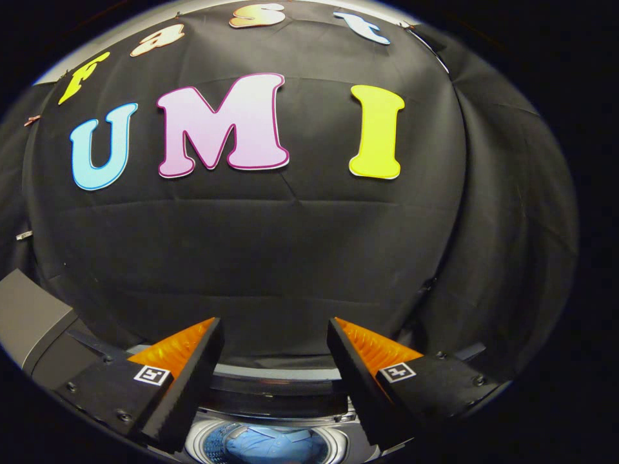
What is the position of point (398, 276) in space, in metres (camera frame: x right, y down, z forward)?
(0.303, 0.165, 0.639)

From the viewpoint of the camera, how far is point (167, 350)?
0.078 meters

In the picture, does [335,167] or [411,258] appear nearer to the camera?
[335,167]

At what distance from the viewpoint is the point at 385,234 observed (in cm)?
57.8

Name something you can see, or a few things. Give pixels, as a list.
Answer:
- top-loading washing machine [271, 392]
- raised grey lid [28, 319]

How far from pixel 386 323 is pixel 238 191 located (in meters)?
0.768

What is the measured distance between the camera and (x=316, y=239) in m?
0.557

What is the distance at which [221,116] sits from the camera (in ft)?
1.352

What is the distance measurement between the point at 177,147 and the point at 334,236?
0.512 metres

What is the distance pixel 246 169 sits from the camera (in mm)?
471

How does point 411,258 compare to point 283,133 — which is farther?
point 411,258

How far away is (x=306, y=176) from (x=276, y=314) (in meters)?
0.499

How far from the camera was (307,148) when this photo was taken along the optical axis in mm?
473

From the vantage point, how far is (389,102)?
44.2cm

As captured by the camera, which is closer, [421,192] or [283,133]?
[283,133]

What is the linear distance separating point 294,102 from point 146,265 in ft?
2.349

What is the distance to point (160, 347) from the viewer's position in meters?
0.079

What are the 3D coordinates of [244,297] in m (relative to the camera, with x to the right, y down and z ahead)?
(-0.197, 0.236, 0.596)
